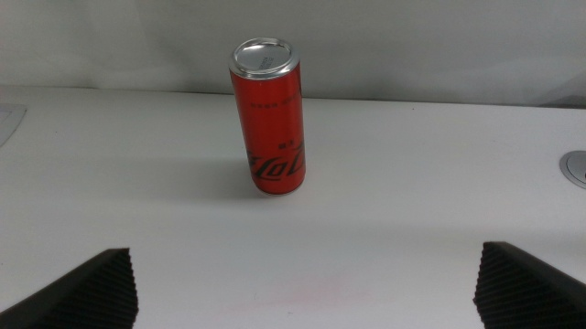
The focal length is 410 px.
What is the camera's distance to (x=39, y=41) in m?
0.530

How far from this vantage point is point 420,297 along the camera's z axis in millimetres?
336

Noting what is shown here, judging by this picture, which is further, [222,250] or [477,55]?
[477,55]

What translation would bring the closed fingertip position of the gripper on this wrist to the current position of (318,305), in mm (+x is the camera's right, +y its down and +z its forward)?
(18, 81, 218)

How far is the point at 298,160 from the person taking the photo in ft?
1.304

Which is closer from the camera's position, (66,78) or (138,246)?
(138,246)

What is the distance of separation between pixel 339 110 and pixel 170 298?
29.2cm

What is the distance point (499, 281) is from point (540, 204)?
0.343 m

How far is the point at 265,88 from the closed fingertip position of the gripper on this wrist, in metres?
0.225

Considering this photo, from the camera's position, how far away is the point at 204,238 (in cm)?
39.1

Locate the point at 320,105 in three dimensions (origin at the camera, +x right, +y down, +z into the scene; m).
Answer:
(0.042, -0.077, 0.520)

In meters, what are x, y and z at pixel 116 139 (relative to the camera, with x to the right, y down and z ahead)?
(-0.205, -0.033, 0.499)

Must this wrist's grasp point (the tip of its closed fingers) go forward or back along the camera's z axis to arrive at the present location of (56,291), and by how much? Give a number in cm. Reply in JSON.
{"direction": "back", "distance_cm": 2.8}

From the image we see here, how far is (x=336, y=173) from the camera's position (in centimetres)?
43.7

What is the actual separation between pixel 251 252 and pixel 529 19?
388 mm

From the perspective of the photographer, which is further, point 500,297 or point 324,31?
point 324,31

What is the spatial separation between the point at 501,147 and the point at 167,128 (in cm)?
38.4

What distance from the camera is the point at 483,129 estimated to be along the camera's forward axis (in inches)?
18.58

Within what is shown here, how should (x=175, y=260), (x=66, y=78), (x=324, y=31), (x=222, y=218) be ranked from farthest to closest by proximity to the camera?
(x=66, y=78), (x=324, y=31), (x=222, y=218), (x=175, y=260)

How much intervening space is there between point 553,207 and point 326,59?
29.0 centimetres

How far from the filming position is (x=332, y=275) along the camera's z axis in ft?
1.164

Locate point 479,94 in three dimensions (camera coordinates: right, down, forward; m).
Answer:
(0.244, -0.091, 0.527)

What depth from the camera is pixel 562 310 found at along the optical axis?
3.31 inches

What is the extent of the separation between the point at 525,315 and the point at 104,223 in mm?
391

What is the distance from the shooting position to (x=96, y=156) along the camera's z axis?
47.9 centimetres

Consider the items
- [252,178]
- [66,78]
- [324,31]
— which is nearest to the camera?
[252,178]

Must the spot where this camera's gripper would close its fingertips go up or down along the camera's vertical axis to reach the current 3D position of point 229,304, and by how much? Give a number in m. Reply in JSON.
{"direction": "down", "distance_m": 0.082}
